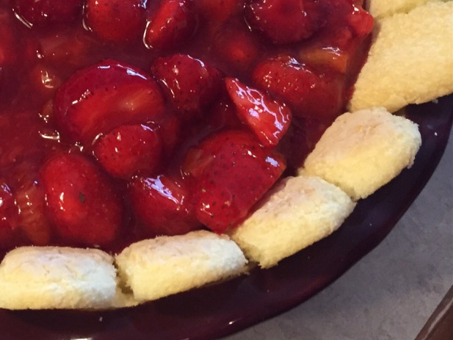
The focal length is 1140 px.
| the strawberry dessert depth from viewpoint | 16.2 inches |
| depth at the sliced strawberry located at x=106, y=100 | 15.0 inches |
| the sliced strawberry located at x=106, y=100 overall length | 1.4 inches |
